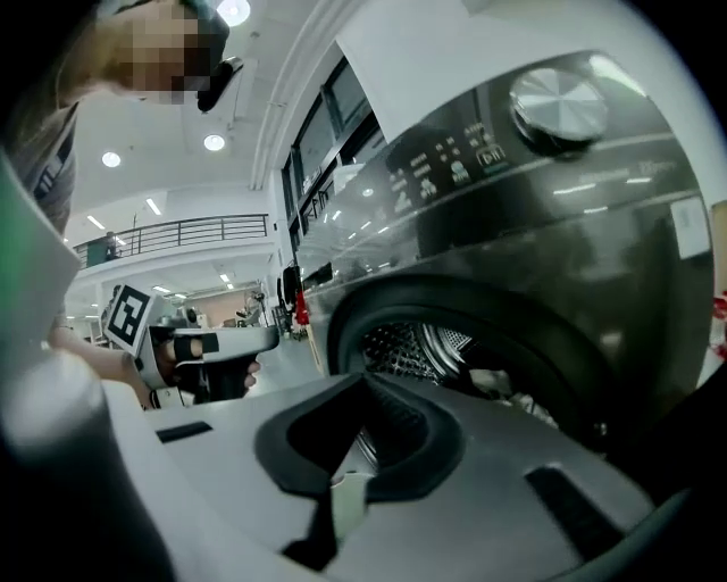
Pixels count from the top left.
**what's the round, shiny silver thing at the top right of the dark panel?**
It's a control knob on the front of the washing machine.

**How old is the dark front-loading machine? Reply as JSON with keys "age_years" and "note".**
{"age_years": null, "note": "can't tell the machine's age from a photo"}

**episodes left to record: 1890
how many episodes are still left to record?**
There are 1890 episodes left to record.

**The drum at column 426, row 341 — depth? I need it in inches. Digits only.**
26.1

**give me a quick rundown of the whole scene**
A gripper is in front of a dark front-loading washing machine with some fabric visible in its opening. On the left, a person is holding another handheld device with a black and white square marker on it. Behind them is a bright indoor space with ceiling lights and a railed upper level.

